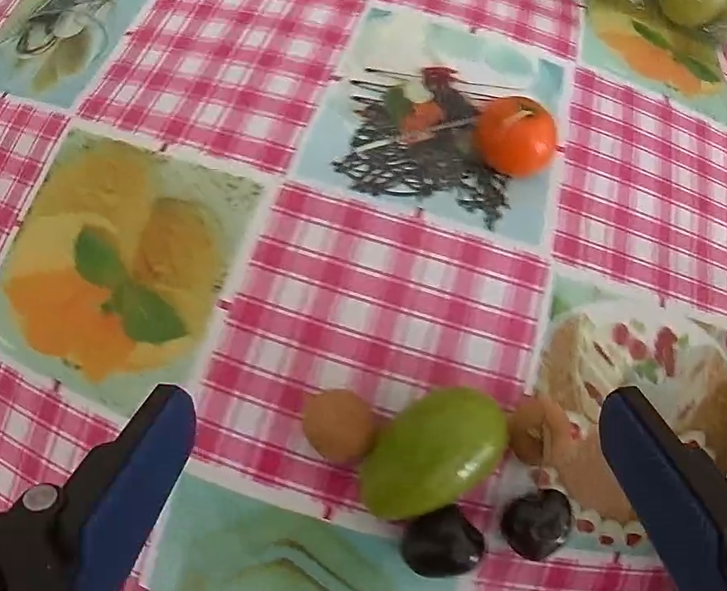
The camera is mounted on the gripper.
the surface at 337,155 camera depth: 22.2 centimeters
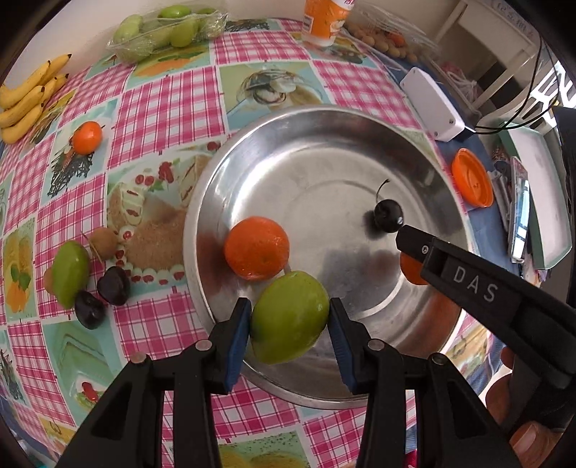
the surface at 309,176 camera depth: 17.4 centimeters
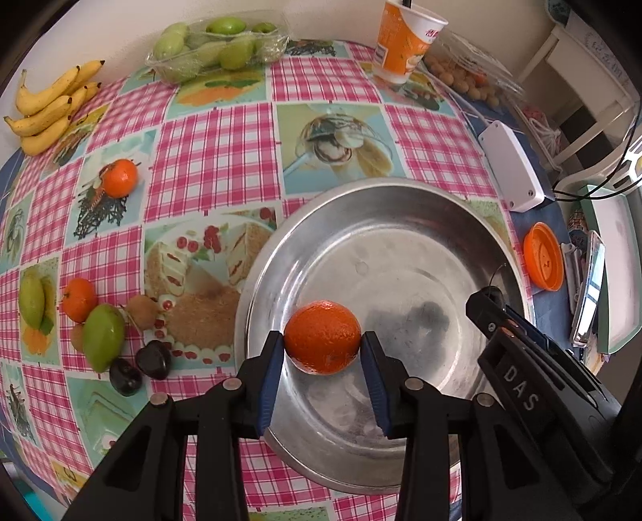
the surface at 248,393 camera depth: 7.4 centimeters
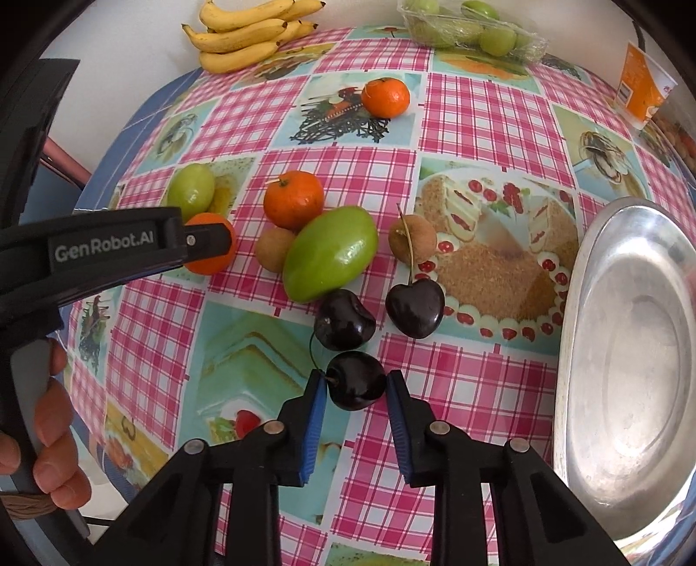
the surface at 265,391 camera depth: 13.9 centimeters
